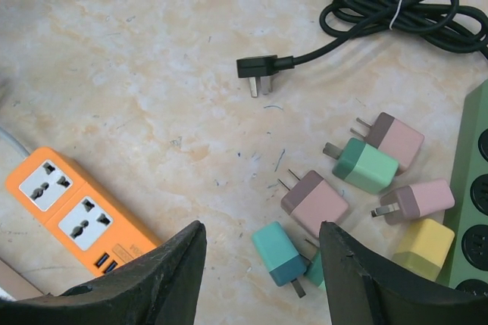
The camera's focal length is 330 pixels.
> Taking max over x of the image's centre point and the pink plug seen at [392, 136], which would be picked, the object or the centre?
Options: the object | the centre
the object
> If a horizontal line sweeps down the photo from its top edge, which would it touch first, the orange socket strip seen at [102, 234] or the pink plug seen at [392, 136]?
Options: the orange socket strip | the pink plug
the pink plug
> If you sort the orange socket strip seen at [102, 234] and the pink plug seen at [392, 136] by x ascending, which is at index 0, the pink plug seen at [392, 136] or the orange socket strip seen at [102, 234]?
Options: the orange socket strip | the pink plug
the orange socket strip
> If the photo were rotated 90 degrees clockwise, which would be further right: the pink plug seen at [392, 136] or the orange socket strip seen at [102, 234]?
Options: the pink plug | the orange socket strip
the pink plug
> When listing objects in order starting from the image's right edge, does the orange socket strip seen at [102, 234] come after or before the gripper?
Options: after | before
after
